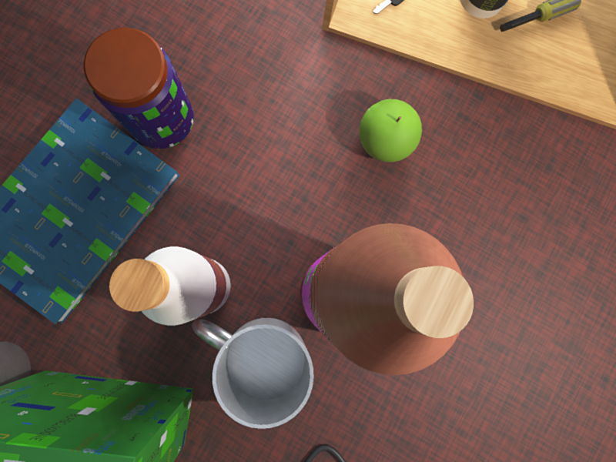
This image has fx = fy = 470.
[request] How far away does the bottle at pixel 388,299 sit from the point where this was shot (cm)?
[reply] It's 22cm away.
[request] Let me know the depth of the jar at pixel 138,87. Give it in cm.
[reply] Approximately 39cm.
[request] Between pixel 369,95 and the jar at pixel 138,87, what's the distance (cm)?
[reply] The distance is about 26cm.
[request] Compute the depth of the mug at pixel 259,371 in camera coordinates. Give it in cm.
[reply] 49cm, roughly.
